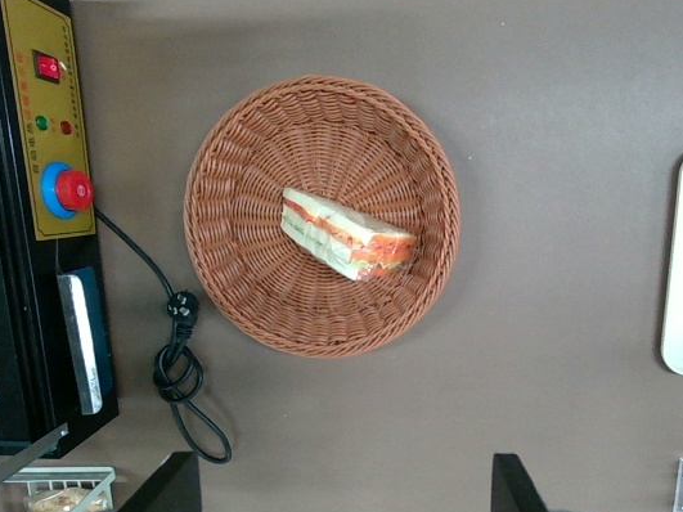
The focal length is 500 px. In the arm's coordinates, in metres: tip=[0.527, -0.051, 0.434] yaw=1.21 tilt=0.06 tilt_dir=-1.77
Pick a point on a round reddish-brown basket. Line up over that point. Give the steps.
Round reddish-brown basket: pixel (243, 296)
Where the gripper would land: (394, 284)
Offset right in the image ≈ -0.170 m
Offset up in the image ≈ -0.011 m
Image right, in the arm's axes = (cos(yaw), sin(yaw)) = (cos(1.21), sin(1.21)) = (0.353, 0.936)
Image up, in the arm's axes = (-sin(yaw), cos(yaw)) = (-0.936, 0.353)
Move = offset right × image right + offset up × image up = -0.170 × (0.353, 0.936) + (-0.011) × (-0.936, 0.353) = (-0.050, -0.163) m
New position = tip + move = (0.527, -0.051) + (-0.050, -0.163) = (0.477, -0.214) m
Distance to move = √((-0.050)² + (-0.163)²) = 0.170 m
Lined up before the move (within 0.02 m)? 0.170 ≥ 0.02, so no
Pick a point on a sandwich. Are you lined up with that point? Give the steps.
Sandwich: pixel (347, 234)
Where the gripper would land: (394, 284)
Offset right in the image ≈ -0.040 m
Offset up in the image ≈ 0.060 m
Image right, in the arm's axes = (cos(yaw), sin(yaw)) = (cos(1.21), sin(1.21)) = (0.353, 0.936)
Image up, in the arm's axes = (-sin(yaw), cos(yaw)) = (-0.936, 0.353)
Move = offset right × image right + offset up × image up = -0.040 × (0.353, 0.936) + 0.060 × (-0.936, 0.353) = (-0.070, -0.016) m
New position = tip + move = (0.527, -0.051) + (-0.070, -0.016) = (0.457, -0.067) m
Distance to move = √((-0.070)² + (-0.016)²) = 0.072 m
Lined up (within 0.02 m)? 0.072 ≥ 0.02, so no
